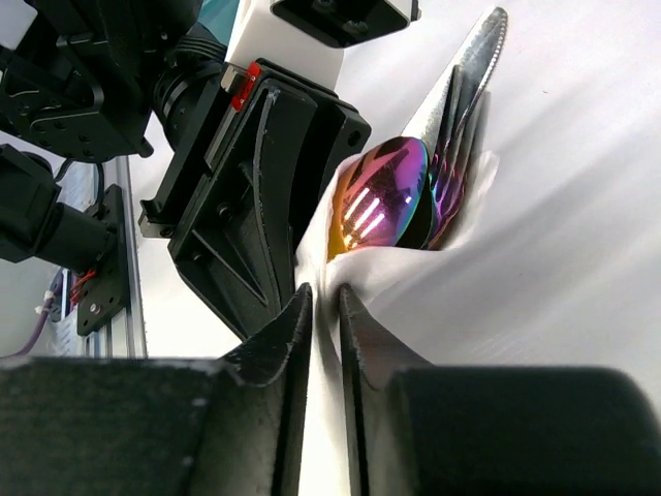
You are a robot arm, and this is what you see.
What is the direct line distance between the spoon bowl at (378, 207) and point (475, 100)? Answer: 0.046 meters
Which one is deeper in the image, the spoon bowl at (378, 207) or point (493, 216)? Answer: point (493, 216)
Tell me the distance from the viewpoint to point (641, 275). Answer: 0.177 meters
Estimate how far point (493, 216) lies from point (262, 268) in the physical scene. Answer: 0.134 meters
Work out which of point (5, 162) and point (474, 439) is closer to the camera. Answer: point (474, 439)
